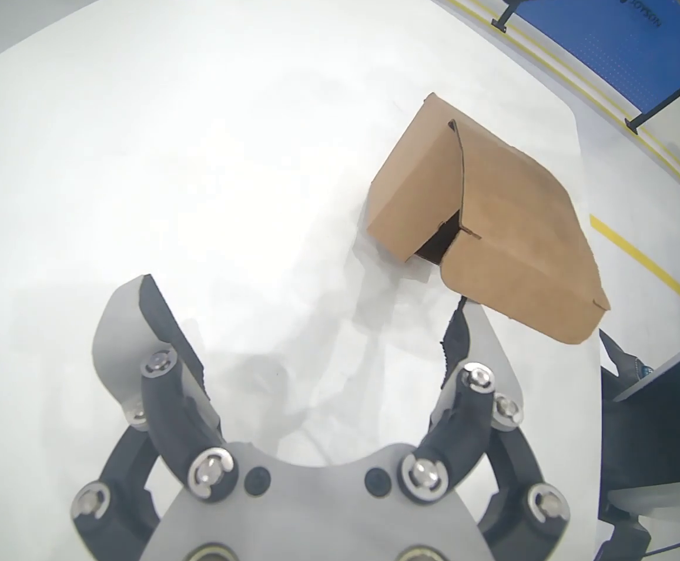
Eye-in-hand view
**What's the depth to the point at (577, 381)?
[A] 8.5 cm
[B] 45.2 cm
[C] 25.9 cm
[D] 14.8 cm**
C

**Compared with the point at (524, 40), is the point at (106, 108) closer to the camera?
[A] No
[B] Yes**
B

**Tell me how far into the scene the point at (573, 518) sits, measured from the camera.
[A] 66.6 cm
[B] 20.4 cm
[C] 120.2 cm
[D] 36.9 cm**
B

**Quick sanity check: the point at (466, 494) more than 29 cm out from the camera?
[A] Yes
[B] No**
B

